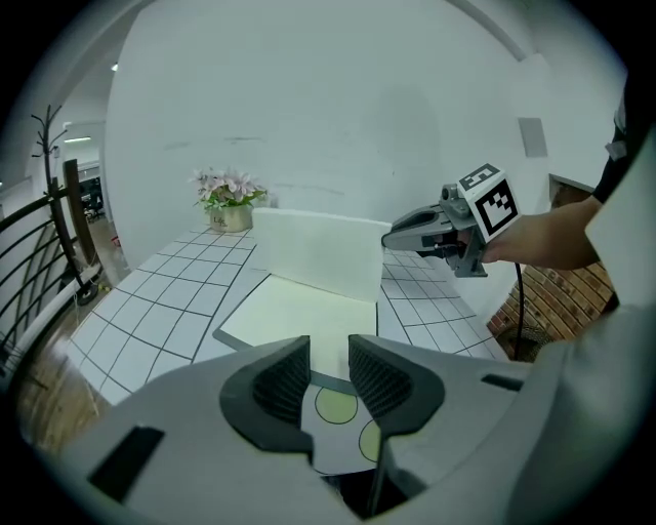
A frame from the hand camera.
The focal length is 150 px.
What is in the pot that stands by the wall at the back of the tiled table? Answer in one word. Flowers
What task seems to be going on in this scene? Hand-held grippers are being used to open or close a blank, book-like folder.
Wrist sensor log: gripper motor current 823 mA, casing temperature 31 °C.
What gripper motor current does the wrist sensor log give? The gripper motor current is 823 mA.
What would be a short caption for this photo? Grippers handling a blank folder on a tiled table
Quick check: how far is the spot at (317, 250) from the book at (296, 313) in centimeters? about 10.5 cm
